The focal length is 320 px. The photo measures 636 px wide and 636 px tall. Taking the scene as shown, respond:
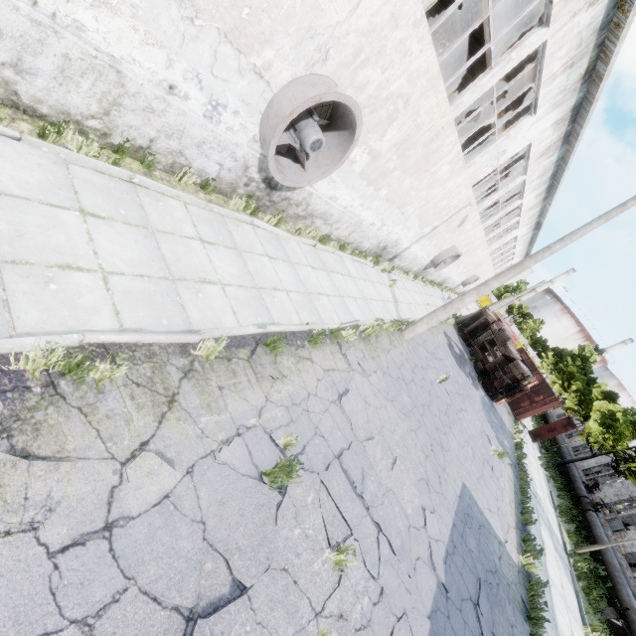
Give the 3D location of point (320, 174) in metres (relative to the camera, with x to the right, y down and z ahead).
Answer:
(0.06, -3.47, 7.70)

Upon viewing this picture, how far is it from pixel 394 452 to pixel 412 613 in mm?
2815

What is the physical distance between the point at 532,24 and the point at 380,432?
16004 millimetres

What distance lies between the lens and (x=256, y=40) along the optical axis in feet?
16.7

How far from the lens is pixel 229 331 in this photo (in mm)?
5121

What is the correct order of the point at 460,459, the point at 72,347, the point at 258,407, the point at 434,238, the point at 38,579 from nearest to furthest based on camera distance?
the point at 38,579 < the point at 72,347 < the point at 258,407 < the point at 460,459 < the point at 434,238

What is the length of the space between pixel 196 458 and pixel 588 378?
4343 centimetres

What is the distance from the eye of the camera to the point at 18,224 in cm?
364

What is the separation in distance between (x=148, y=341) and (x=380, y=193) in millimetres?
9441

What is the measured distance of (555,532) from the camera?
47.9 ft

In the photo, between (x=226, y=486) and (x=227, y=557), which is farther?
(x=226, y=486)

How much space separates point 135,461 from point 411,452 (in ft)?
21.9

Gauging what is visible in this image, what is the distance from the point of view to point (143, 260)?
15.6ft

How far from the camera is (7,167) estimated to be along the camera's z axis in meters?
3.88

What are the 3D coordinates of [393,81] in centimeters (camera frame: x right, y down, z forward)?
(167, -526, 709)

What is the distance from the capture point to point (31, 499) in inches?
99.0

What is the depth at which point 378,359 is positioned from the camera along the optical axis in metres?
9.65

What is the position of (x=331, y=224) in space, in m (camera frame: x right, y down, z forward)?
(0.48, -3.35, 11.35)

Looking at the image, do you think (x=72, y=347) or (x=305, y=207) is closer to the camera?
(x=72, y=347)

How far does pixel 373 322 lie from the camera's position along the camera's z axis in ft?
34.0

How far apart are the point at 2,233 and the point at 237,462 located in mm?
3730

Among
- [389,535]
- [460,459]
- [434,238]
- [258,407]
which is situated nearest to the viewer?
[258,407]

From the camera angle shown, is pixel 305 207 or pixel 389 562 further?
pixel 305 207
